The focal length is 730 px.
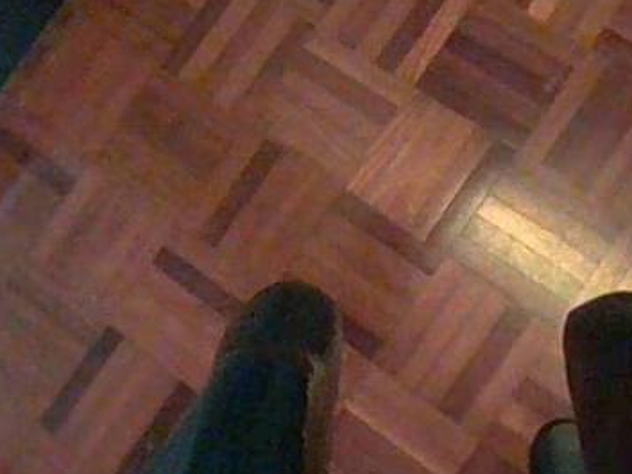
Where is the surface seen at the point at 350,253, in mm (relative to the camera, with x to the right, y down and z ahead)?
(33, 15, 694)

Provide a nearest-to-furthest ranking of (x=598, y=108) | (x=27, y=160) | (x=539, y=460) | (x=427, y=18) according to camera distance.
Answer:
(x=539, y=460) < (x=598, y=108) < (x=427, y=18) < (x=27, y=160)

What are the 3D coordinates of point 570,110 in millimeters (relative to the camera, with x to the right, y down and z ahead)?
(238, -120, 665)

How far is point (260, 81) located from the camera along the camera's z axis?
751 millimetres

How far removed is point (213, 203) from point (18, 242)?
0.703 ft

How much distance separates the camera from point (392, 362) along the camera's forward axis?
0.664m

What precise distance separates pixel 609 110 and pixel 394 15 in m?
0.229

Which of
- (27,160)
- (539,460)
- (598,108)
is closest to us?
(539,460)

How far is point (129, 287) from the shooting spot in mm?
746

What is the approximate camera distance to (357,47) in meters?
0.731

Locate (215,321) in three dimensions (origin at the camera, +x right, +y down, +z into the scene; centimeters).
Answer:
(-9.5, 8.2, 71.6)

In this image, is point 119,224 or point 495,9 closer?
point 495,9

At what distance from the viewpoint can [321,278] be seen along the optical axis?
0.697 m

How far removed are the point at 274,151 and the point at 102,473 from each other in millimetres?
354

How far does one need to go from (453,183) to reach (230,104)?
242 mm

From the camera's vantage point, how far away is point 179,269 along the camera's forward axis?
73.6 cm

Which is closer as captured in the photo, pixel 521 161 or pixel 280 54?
pixel 521 161

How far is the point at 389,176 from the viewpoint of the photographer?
0.699 metres

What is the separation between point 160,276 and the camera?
74.0 cm

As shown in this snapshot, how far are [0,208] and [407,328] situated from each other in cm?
44.7

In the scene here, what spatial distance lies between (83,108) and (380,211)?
338 mm

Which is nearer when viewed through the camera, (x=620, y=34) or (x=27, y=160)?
(x=620, y=34)

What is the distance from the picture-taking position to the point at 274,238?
0.716m
